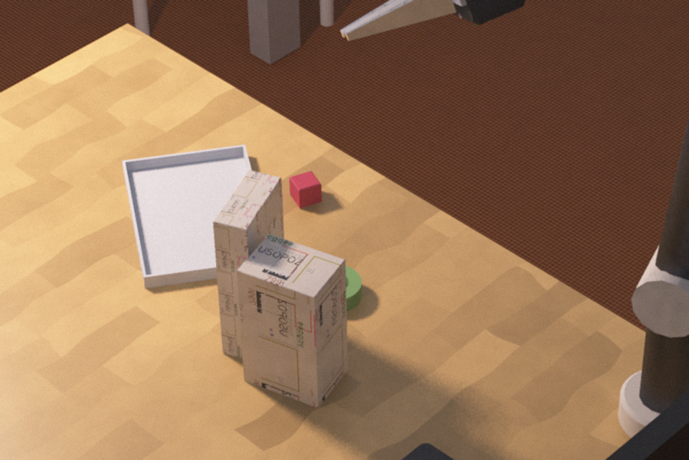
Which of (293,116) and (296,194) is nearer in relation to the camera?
(296,194)

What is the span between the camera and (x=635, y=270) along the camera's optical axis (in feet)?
12.03

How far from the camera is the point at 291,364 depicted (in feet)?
6.96

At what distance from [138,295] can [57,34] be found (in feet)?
6.77

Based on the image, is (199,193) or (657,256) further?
(199,193)

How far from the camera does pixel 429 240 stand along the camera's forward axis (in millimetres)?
2345

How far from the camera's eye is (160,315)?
225.6 centimetres

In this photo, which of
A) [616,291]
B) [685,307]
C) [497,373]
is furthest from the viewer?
[616,291]

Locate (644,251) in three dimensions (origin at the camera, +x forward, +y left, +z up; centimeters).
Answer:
(370.6, -53.8, -3.8)

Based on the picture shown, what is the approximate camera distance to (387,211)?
2.39 meters

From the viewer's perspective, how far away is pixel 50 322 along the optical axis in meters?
2.25

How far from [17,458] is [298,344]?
30.7cm

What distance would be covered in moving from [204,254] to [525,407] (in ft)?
1.39

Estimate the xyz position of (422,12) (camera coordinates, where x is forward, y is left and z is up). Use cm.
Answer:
(198.5, -7.5, 20.8)

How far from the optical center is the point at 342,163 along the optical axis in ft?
8.06

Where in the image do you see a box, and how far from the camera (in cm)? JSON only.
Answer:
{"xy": [293, 320], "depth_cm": 207.9}

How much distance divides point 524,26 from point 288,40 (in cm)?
49.1

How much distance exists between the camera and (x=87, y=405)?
7.059 ft
